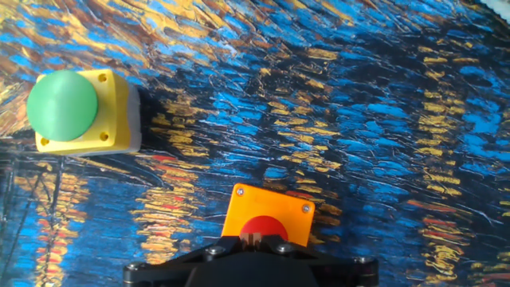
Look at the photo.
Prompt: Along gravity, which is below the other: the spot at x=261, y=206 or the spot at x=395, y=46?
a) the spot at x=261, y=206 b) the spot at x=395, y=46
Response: b) the spot at x=395, y=46

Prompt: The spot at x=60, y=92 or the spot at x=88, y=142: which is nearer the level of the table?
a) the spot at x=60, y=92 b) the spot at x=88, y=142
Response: b) the spot at x=88, y=142

